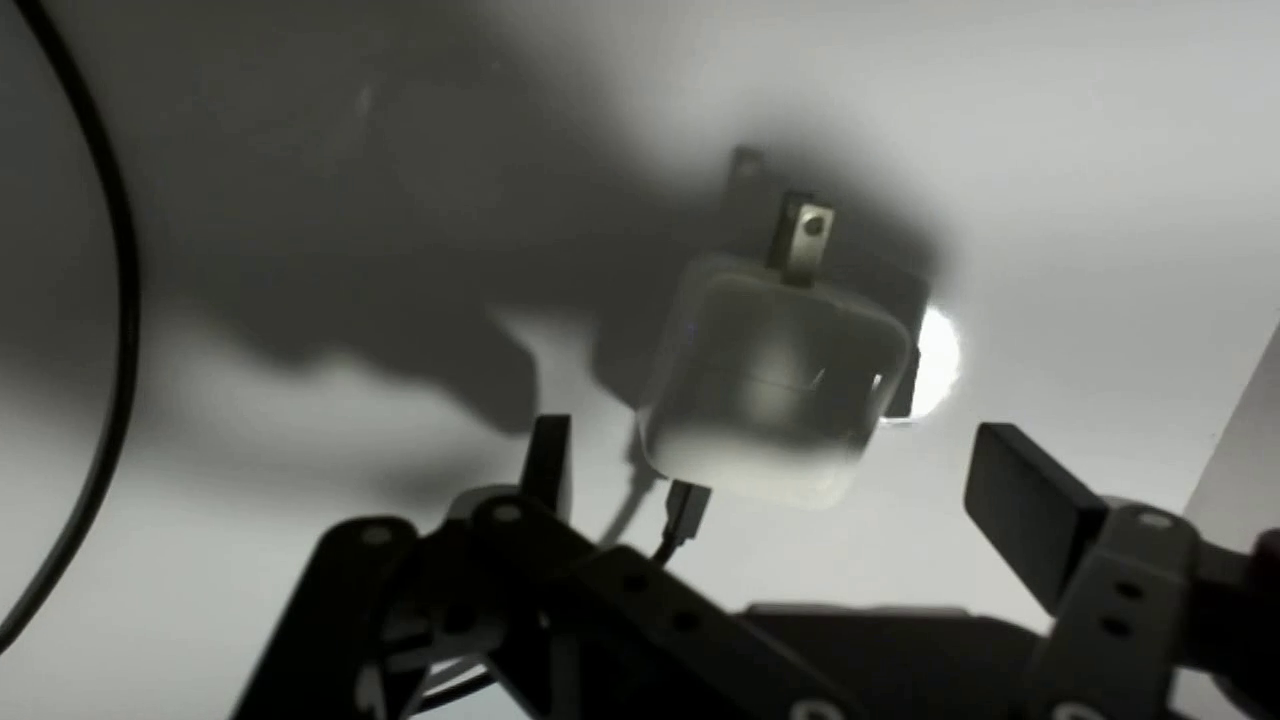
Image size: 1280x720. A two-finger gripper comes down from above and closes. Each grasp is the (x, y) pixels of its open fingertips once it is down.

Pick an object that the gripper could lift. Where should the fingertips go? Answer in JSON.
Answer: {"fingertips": [[598, 259], [862, 479]]}

